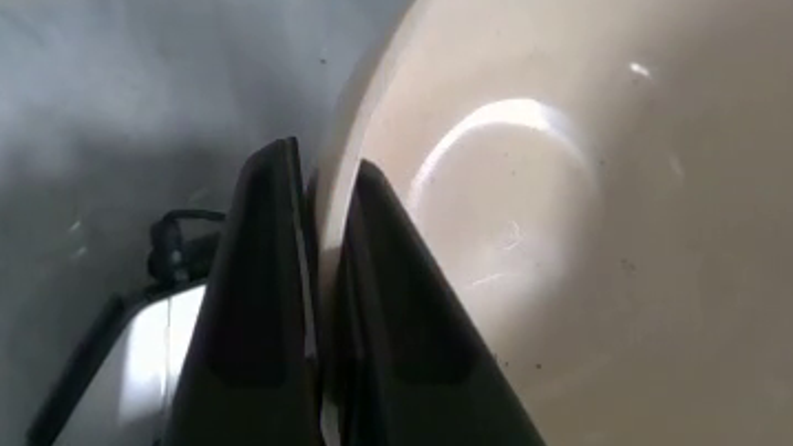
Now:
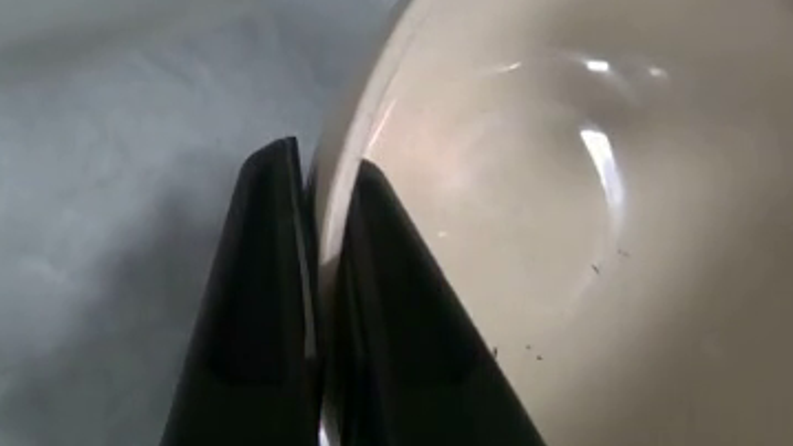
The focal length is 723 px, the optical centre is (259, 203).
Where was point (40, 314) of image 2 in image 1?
out of view
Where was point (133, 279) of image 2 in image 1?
out of view
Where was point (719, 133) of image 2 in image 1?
hidden
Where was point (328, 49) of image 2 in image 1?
[171, 27]
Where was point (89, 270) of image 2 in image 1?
out of view
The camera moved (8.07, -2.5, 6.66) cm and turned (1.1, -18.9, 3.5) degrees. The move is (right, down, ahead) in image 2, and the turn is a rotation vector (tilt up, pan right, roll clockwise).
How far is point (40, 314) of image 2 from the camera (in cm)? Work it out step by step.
Same point in image 1: out of view, so can't triangulate
Estimated depth ~ 66.3 cm
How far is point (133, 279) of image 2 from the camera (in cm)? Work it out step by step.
Same point in image 1: out of view, so can't triangulate
Estimated depth ~ 66.7 cm
